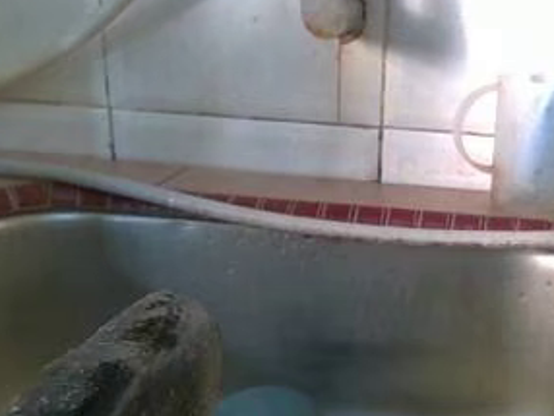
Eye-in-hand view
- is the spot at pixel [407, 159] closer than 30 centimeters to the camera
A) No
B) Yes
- A
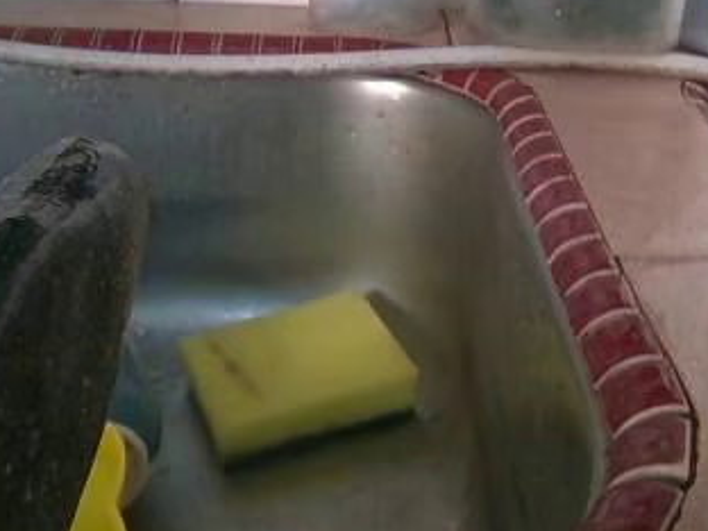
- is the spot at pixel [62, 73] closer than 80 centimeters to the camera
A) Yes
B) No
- A
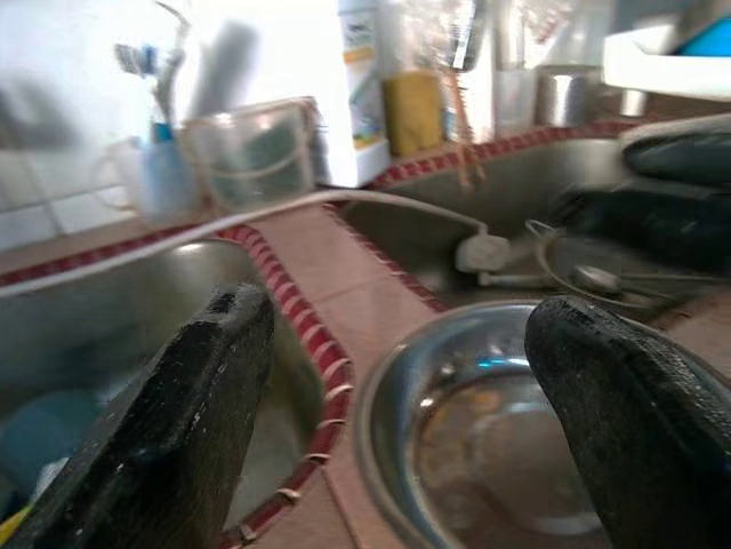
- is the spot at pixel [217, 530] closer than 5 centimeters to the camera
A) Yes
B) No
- B
